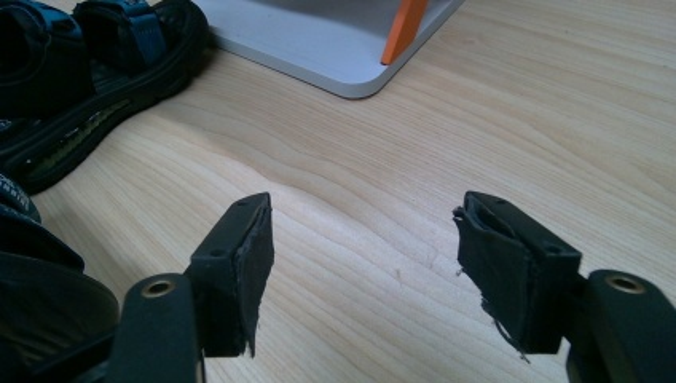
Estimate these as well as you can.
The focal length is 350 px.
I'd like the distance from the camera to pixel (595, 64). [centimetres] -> Close to 24.9 cm.
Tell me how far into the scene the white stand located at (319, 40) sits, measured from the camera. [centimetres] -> 27.2 cm from the camera.
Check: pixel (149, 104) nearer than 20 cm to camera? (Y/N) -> N
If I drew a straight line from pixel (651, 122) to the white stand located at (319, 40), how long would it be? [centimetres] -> Close to 23.1 cm.
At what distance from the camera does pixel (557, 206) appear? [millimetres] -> The camera is 188 mm from pixel (557, 206).
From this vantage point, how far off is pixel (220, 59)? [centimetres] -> It's 28.8 cm away.
